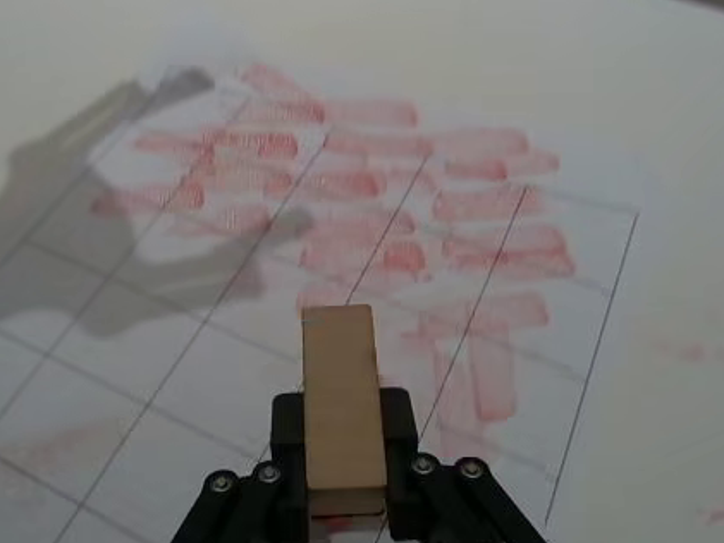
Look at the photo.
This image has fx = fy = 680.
**How far into the scene is the point at (x=656, y=177), counting from the camera?**
around 10.0 inches

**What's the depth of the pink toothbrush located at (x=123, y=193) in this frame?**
not in frame

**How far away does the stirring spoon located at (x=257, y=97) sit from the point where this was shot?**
not in frame

**Estimate the camera's range to the point at (x=434, y=181).**
around 10.2 inches

